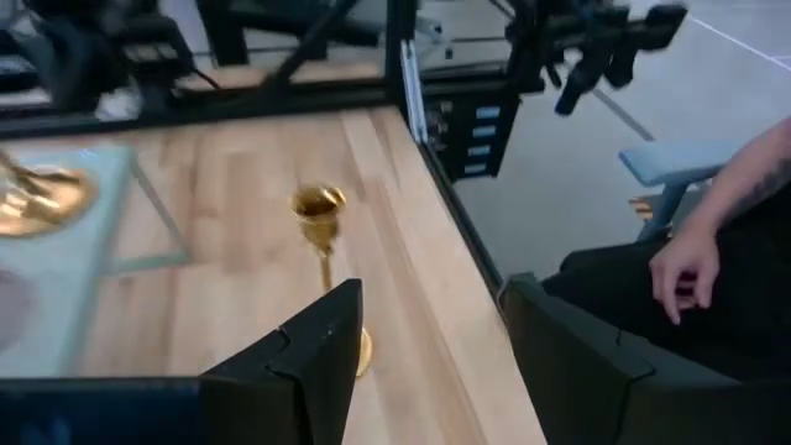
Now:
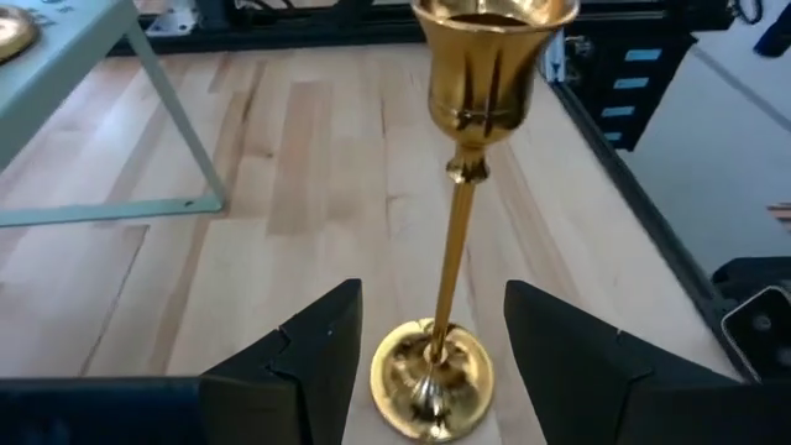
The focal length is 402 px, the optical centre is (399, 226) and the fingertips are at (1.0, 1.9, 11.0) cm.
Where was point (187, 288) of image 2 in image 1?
[171, 318]
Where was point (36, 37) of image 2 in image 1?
[97, 194]
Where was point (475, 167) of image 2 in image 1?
[327, 249]
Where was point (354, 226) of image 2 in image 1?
[284, 264]
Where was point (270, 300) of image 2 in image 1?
[231, 321]
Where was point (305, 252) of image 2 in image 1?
[251, 286]
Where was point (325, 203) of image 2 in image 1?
[262, 249]
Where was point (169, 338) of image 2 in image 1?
[166, 351]
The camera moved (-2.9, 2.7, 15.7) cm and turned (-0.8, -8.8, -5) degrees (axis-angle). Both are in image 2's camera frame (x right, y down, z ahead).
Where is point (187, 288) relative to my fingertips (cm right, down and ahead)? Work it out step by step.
Match in image 1: (171, 318)
Lens distortion: small
Corrected for the turn = (171, 318) rotated by (0.8, 8.8, 5) degrees = (241, 290)
Shift in x = 241 - 187 = 54 px
Pixels from centre = 241 - 399 = -158 px
Depth = (focal length × move right - pixels from centre × move ahead) / shift = (402 × (-2.9) - (-158) × 15.7) / 54 = (-1165.8 - (-2480.6)) / 54 = 1314.8 / 54 = 24.3 cm
Right of the camera = (x - centre x) × depth / focal length = (187 - 399) × 24.3 / 402 = -12.8 cm
Down from the camera = (y - centre y) × depth / focal length = (288 - 226) × 24.3 / 402 = 3.7 cm
From the fingertips = (right, down, depth) - fingertips = (-12.8, 3.7, 24.3) - (1.0, 1.9, 11.0) = (-13.8, 1.8, 13.3) cm
Would closing now pinch that exact spot? no
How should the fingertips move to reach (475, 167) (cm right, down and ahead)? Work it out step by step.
Match in image 1: (327, 249)
Lens distortion: small
Corrected for the turn = (327, 249) rotated by (0.8, 8.8, 5) degrees = (388, 239)
Shift in x = 388 - 475 = -87 px
Pixels from centre = 388 - 399 = -11 px
Depth = (focal length × move right - pixels from centre × move ahead) / shift = (402 × (-2.9) - (-11) × 15.7) / (-87) = (-1165.8 - (-172.7)) / (-87) = -993.1 / (-87) = 11.4 cm
Right of the camera = (x - centre x) × depth / focal length = (475 - 399) × 11.4 / 402 = 2.2 cm
Down from the camera = (y - centre y) × depth / focal length = (167 - 226) × 11.4 / 402 = -1.7 cm
From the fingertips = (right, down, depth) - fingertips = (2.2, -1.7, 11.4) - (1.0, 1.9, 11.0) = (1.2, -3.6, 0.4) cm
Would closing now pinch that exact spot? no
